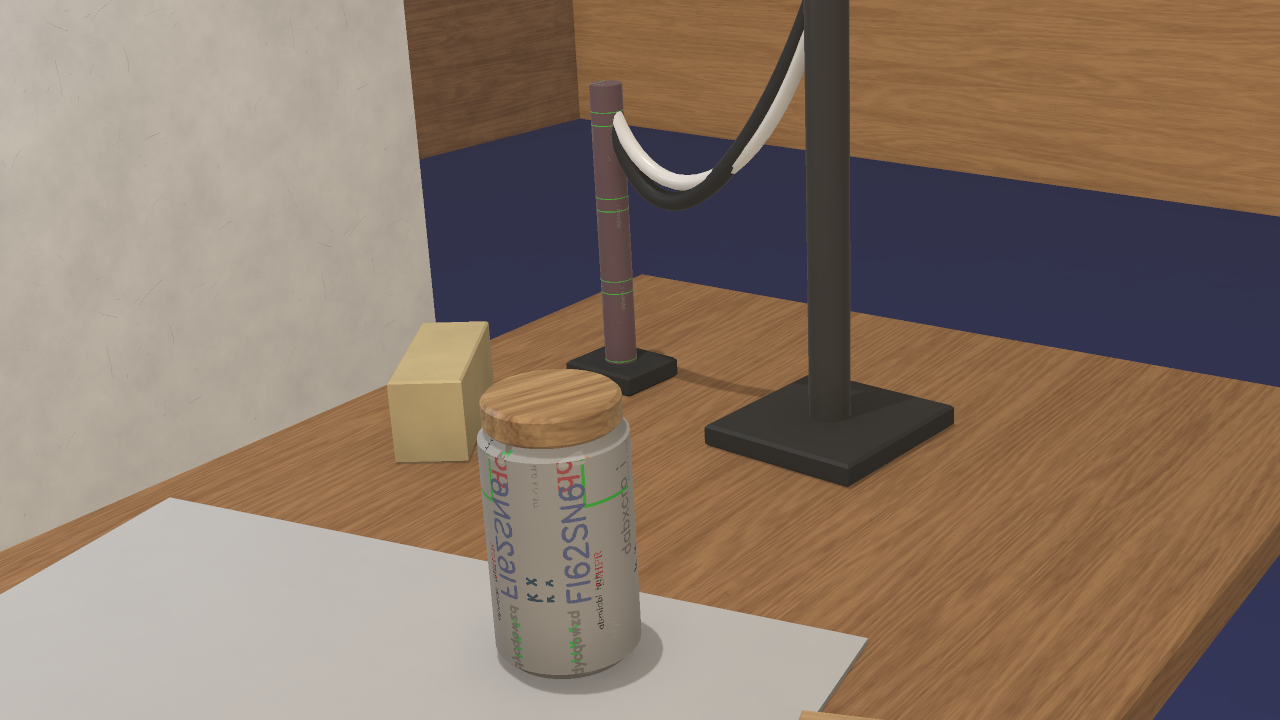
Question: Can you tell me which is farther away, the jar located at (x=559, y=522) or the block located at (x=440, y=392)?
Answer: block

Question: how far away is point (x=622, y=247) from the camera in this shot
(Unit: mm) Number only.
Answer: 1069

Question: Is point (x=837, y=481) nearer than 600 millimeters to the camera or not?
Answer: no

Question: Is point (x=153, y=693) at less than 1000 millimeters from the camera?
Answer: yes

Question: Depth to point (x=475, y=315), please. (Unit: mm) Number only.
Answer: 3376

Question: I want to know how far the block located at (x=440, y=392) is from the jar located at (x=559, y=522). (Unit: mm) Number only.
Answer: 290

